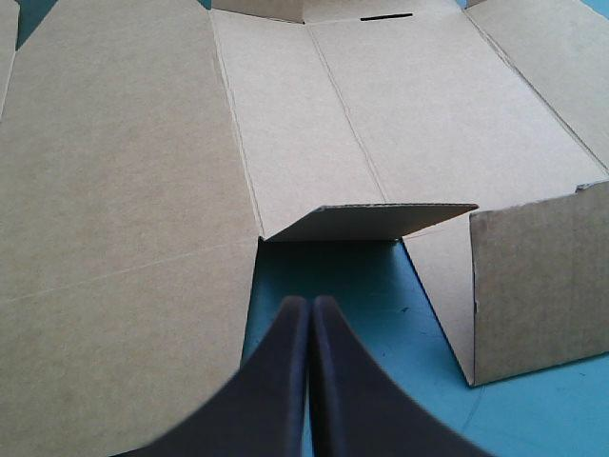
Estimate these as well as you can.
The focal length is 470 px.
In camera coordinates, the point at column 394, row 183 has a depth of 36 centimeters.
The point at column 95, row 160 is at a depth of 35 centimeters.
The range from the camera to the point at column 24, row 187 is 33 centimeters.
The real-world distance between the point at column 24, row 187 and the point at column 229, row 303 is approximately 17 centimeters.
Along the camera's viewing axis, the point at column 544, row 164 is 38 centimeters out.
